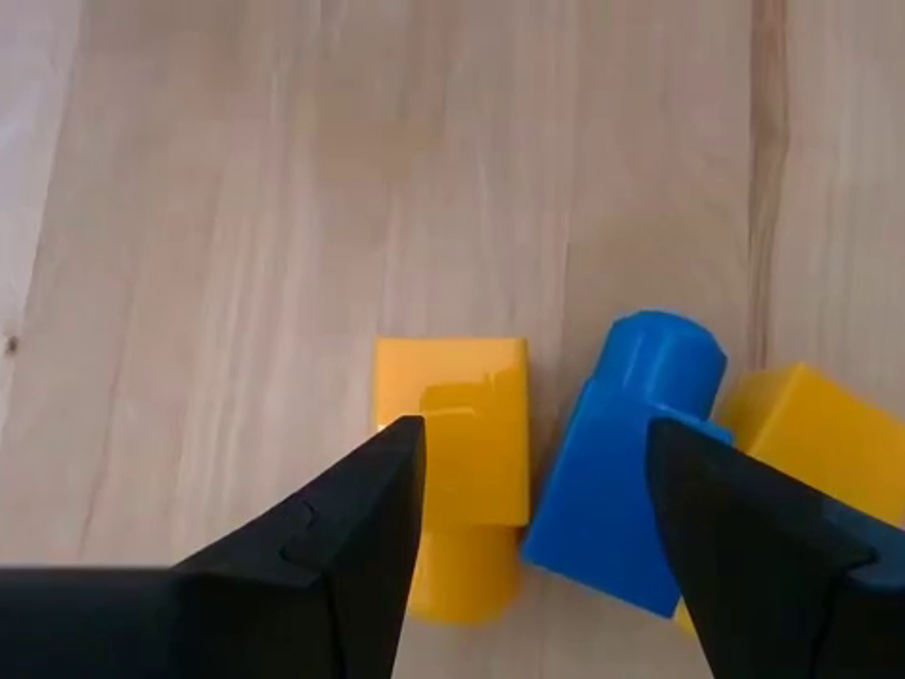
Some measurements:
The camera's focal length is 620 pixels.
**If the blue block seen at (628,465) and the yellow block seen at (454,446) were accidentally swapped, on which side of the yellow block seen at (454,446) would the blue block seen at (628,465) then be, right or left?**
Left

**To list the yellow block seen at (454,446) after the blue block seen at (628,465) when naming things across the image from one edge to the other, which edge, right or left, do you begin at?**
Right

